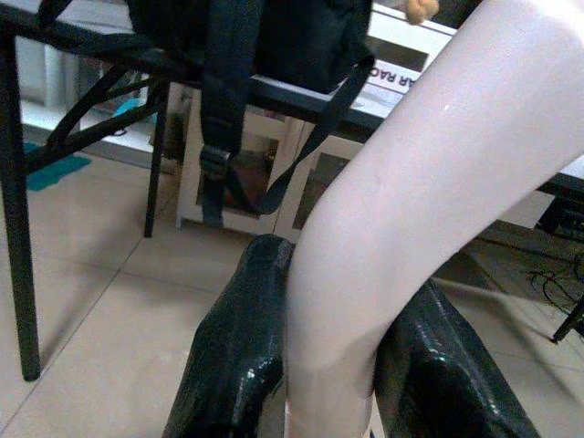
point <360, 199> camera distance (centimeters)	6
point <127, 353> or point <202, 157> in front	point <202, 157>
camera depth of point <402, 105> (centimeters)	6
distance from camera to point <106, 301> (centimeters)	92
point <284, 99> vs point <12, 267> farther	point <12, 267>
